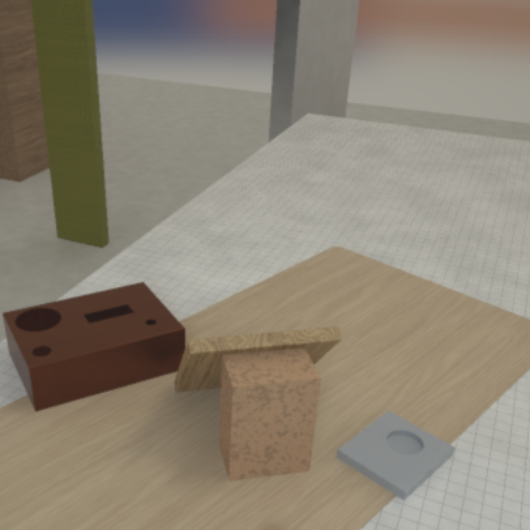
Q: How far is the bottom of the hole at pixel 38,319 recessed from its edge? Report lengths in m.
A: about 0.02 meters
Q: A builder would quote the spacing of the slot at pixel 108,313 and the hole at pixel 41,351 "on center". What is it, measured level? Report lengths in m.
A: about 0.08 meters
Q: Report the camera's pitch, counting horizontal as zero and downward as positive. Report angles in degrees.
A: about 27°
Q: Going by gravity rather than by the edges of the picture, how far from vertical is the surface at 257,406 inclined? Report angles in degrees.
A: about 0°
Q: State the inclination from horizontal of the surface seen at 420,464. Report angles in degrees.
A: about 0°
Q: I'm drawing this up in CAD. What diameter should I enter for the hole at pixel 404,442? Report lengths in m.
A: about 0.03 meters
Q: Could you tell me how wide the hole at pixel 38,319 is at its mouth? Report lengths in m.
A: about 0.04 meters
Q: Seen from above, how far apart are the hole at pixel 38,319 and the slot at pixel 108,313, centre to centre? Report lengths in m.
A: about 0.06 meters
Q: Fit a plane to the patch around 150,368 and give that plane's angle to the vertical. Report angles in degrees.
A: about 0°
